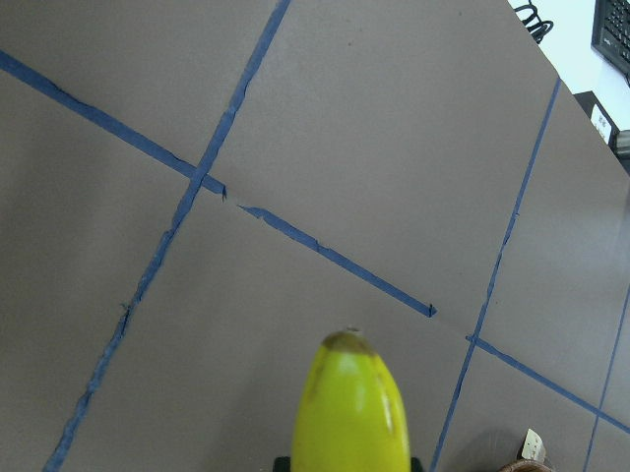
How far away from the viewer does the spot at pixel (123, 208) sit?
322 millimetres
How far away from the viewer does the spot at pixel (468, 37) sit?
530 millimetres
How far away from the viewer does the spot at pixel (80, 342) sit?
310 millimetres
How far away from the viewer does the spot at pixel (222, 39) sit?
358 millimetres
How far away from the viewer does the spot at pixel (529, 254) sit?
626 millimetres
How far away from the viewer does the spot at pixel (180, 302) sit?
348 millimetres
